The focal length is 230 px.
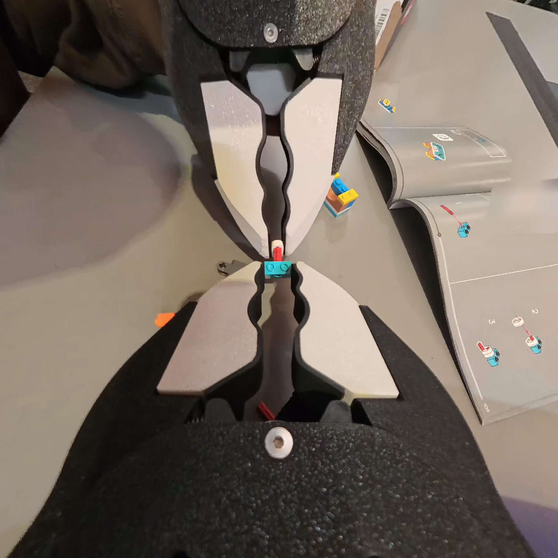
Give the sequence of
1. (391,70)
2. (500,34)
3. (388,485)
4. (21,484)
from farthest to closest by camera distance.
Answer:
(500,34) > (391,70) > (21,484) > (388,485)

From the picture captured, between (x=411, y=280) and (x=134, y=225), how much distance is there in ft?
0.718

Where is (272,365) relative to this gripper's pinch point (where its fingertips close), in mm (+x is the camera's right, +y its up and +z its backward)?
(-4, -64, -7)

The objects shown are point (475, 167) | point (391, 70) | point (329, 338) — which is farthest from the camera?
point (391, 70)

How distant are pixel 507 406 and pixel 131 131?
1.189ft

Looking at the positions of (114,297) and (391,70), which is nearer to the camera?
(114,297)

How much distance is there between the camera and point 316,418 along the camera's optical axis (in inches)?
5.67

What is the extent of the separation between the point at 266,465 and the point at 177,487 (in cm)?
1.7

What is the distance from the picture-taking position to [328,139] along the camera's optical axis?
0.118 m

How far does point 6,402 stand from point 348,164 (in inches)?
11.71

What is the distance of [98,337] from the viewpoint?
0.465 feet

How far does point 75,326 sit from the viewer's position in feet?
0.466

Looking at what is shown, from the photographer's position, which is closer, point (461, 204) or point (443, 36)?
point (461, 204)

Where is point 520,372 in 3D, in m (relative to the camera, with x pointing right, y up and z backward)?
(0.179, -0.069, -0.173)

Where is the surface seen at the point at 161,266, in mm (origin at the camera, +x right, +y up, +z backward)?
(-82, 8, -164)

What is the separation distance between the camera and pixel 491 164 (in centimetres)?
22.1

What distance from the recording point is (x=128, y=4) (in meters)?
0.155

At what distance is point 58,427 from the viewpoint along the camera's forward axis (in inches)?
4.86

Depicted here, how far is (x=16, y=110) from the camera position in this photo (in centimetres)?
19.4

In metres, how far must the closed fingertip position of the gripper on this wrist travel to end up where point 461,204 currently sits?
0.164

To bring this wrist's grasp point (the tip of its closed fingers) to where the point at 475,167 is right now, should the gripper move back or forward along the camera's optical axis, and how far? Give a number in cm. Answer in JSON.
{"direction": "forward", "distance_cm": 7.4}

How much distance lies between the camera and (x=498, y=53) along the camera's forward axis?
1.210 feet

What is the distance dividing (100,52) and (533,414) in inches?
16.89

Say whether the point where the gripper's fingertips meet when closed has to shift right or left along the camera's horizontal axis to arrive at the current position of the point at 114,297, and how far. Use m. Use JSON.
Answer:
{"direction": "left", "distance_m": 0.106}

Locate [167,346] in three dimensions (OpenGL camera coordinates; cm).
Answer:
(-3.6, -2.2, -7.5)

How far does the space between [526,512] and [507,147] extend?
352mm

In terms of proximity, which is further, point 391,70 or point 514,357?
point 391,70
